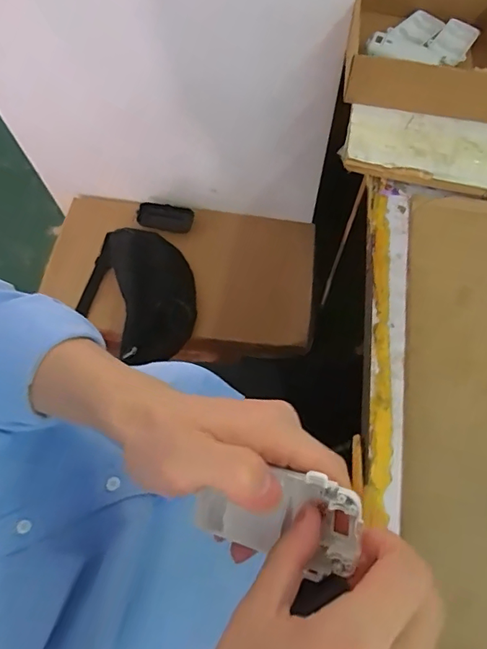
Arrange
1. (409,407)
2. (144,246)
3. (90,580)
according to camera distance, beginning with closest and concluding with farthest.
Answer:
(90,580), (409,407), (144,246)

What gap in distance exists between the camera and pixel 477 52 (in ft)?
1.785

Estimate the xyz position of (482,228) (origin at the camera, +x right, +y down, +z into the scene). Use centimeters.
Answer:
(27.1, -11.0, 48.4)

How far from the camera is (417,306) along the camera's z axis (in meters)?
0.464

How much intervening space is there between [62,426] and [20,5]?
0.545 meters

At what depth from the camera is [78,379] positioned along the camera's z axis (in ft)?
1.006

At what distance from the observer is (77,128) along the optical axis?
30.06 inches

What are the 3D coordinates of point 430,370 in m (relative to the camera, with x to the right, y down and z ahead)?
(0.185, 0.043, 0.442)

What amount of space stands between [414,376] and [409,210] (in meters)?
0.192

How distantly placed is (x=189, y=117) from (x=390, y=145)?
0.343 m

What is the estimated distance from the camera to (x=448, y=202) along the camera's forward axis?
50.1cm

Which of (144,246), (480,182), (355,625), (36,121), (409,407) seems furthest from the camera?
(144,246)

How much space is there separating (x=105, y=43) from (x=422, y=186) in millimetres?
470

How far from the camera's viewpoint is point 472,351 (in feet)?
1.443

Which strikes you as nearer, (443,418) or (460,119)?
(443,418)

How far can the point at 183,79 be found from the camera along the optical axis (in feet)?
2.111

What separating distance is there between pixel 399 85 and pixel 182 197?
1.668ft

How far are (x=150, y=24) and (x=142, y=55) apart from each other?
0.174 ft

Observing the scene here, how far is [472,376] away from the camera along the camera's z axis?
17.01 inches

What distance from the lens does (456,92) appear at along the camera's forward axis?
47.6cm

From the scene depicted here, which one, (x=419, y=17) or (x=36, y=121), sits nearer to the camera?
(x=419, y=17)

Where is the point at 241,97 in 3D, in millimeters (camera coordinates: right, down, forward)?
(-1, -331, 643)
